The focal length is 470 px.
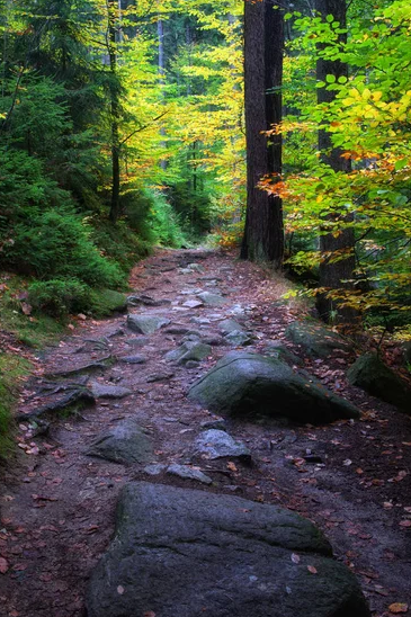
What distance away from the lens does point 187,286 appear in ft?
36.6

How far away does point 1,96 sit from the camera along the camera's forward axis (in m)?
7.55

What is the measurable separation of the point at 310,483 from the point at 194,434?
1.15m

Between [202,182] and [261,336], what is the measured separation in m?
21.6

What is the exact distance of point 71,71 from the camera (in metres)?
11.3

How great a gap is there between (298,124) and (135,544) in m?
6.07

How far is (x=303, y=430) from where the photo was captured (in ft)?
16.3

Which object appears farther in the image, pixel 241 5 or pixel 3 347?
pixel 241 5

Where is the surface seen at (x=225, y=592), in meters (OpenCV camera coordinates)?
(0.11, 1.50, 2.53)

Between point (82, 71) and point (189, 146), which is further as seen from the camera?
point (189, 146)

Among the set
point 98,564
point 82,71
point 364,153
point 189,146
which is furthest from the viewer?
point 189,146

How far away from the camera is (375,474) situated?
4328 millimetres

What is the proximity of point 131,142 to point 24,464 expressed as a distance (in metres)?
10.8

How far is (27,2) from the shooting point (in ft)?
33.8

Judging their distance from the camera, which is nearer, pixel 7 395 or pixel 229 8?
pixel 7 395

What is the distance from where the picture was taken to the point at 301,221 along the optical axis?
593 cm

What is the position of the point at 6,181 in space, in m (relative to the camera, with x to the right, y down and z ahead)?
(-3.02, -1.92, 7.10)

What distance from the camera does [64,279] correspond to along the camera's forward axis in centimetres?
777

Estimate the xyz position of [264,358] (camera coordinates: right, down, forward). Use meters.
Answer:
(0.68, 0.58, 5.54)

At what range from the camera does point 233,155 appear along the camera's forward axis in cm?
1510

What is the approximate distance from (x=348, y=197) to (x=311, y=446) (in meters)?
2.55

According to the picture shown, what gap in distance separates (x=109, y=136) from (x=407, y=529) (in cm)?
1108

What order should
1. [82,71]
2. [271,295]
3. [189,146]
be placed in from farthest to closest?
[189,146] > [82,71] > [271,295]
